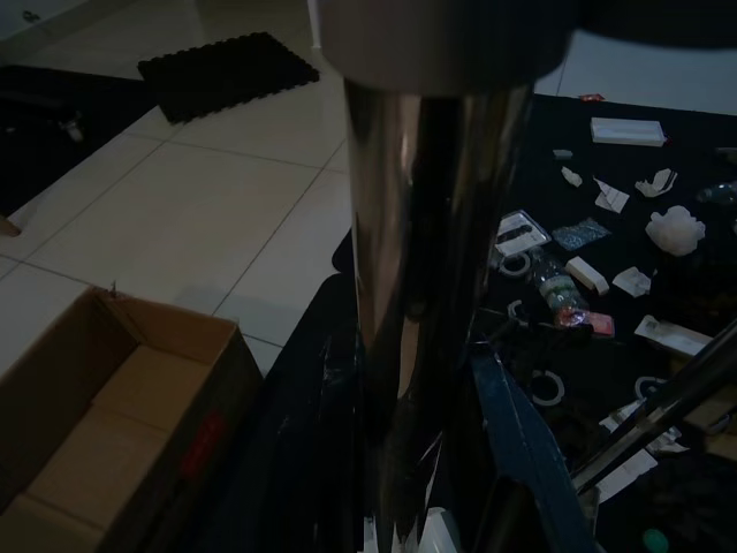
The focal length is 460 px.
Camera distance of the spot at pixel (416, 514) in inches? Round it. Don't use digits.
four inches
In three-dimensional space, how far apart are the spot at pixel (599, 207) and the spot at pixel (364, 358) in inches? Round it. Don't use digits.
forty-four inches
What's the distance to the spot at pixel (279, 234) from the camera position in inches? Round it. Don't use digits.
forty-three inches
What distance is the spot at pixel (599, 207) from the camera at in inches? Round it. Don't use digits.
forty-two inches
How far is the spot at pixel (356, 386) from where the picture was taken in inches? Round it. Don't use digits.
three inches
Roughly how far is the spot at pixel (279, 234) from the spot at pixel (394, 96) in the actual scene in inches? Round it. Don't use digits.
forty-one inches
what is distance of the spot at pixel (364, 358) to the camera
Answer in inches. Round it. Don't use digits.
three inches
